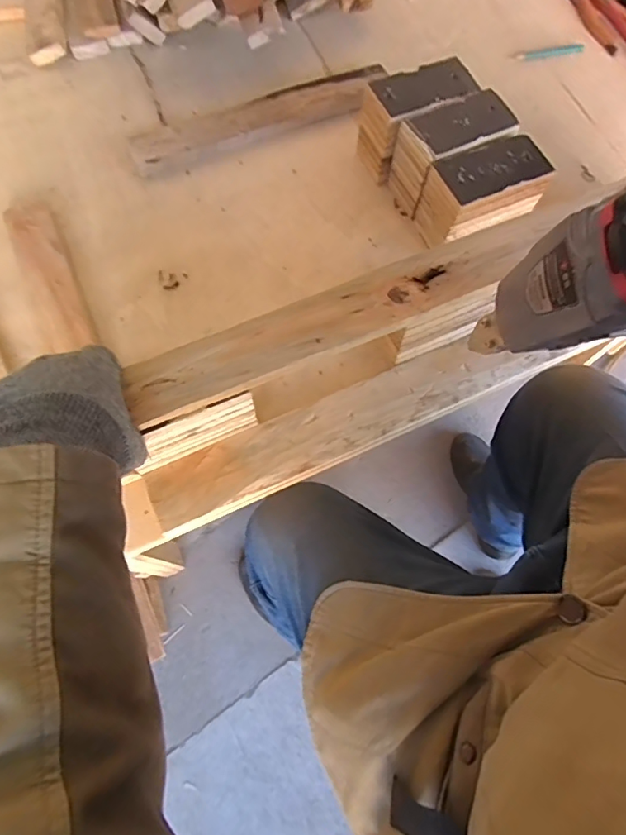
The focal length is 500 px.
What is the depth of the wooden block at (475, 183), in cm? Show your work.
Opposite edges: (413, 219), (553, 167)
Real span ≈ 16.6 cm
Apparent span = sqrt((553 - 413)^2 + (219 - 167)^2) = 149 px
Distance = focal length * real span / apparent span = 500 * 16.6 / 149 = 55.7 cm
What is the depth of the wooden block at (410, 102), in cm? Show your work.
Opposite edges: (358, 155), (457, 57)
Real span ≈ 16.1 cm
Apparent span = sqrt((457 - 358)^2 + (155 - 57)^2) = 139 px
Distance = focal length * real span / apparent span = 500 * 16.1 / 139 = 57.9 cm
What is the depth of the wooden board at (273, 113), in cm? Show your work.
Opposite edges: (132, 157), (385, 74)
Real span ≈ 33.1 cm
Apparent span = sqrt((385 - 132)^2 + (157 - 74)^2) = 266 px
Distance = focal length * real span / apparent span = 500 * 33.1 / 266 = 62.2 cm
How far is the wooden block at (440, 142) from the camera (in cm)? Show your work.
Opposite edges: (389, 188), (499, 96)
Real span ≈ 16.3 cm
Apparent span = sqrt((499 - 389)^2 + (188 - 96)^2) = 143 px
Distance = focal length * real span / apparent span = 500 * 16.3 / 143 = 57.0 cm
